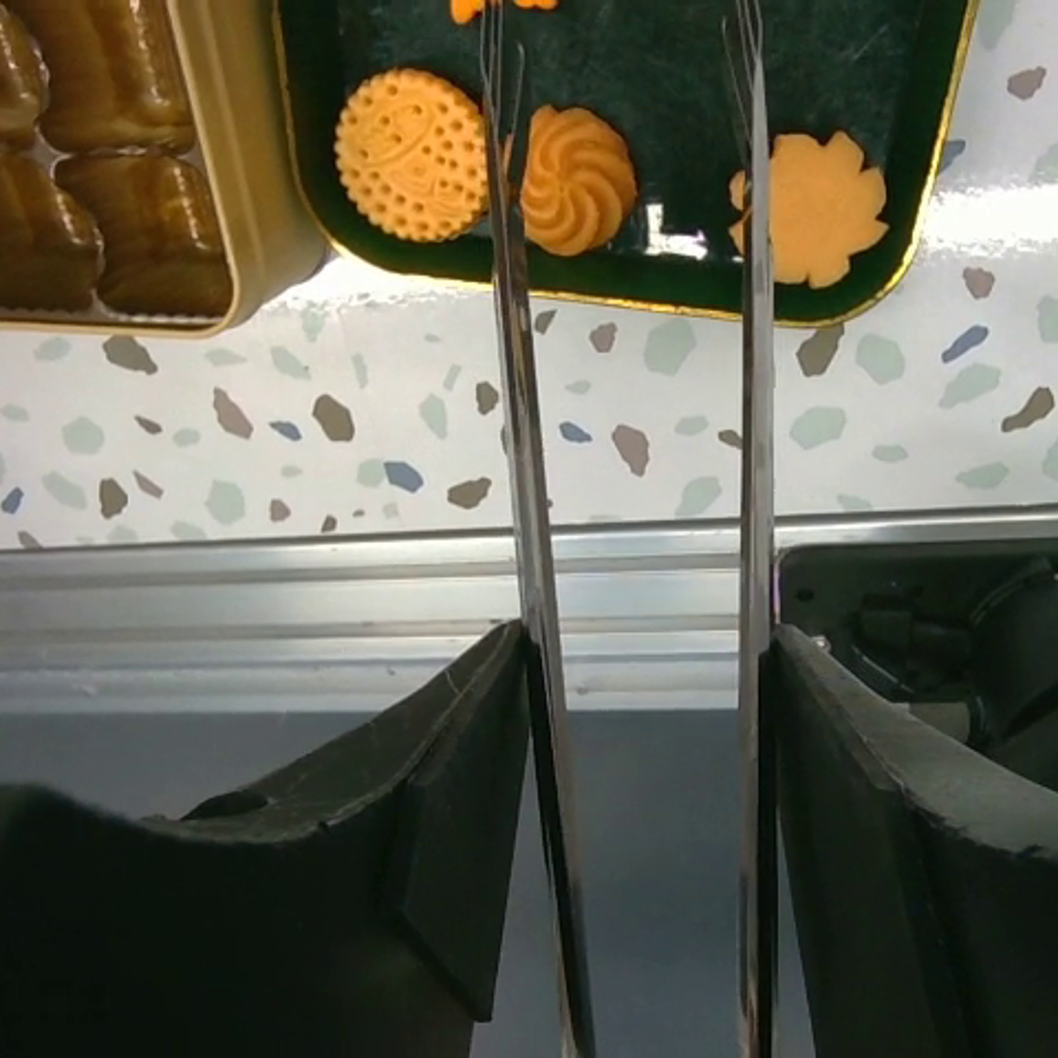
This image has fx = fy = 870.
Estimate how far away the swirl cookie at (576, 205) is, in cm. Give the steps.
Actual span ≈ 4.1 cm
Edges: (570, 257), (589, 110)
Span in the image = √((589 − 570)² + (257 − 110)²) = 148 px
Depth = focal length × actual span / span in the image = 870 × 4.1 / 148 = 24.1 cm
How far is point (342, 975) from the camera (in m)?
0.064
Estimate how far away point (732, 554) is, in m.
0.331
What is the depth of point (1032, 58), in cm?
23.6
